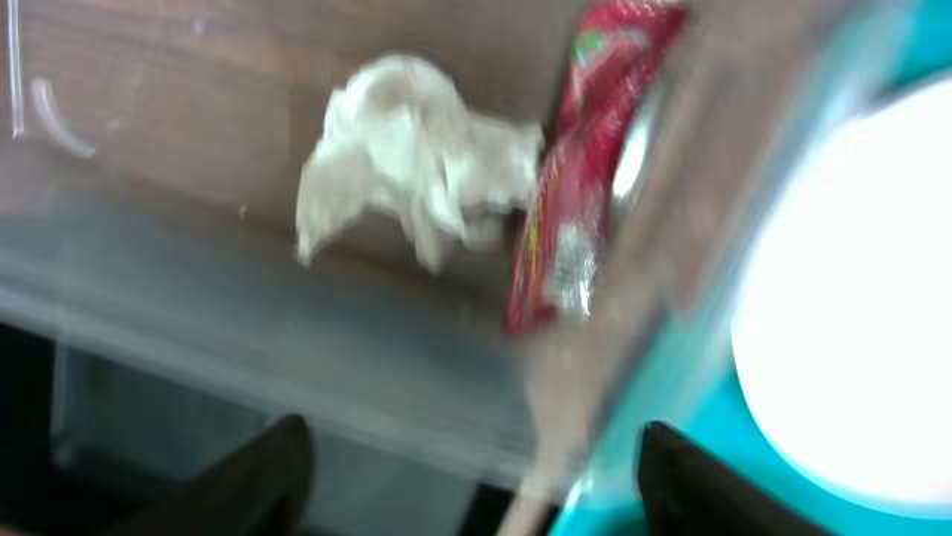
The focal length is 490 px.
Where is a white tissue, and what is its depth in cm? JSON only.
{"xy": [418, 161], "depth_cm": 17.2}
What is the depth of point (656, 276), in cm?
22.0
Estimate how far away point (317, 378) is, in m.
0.25
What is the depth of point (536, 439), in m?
0.25
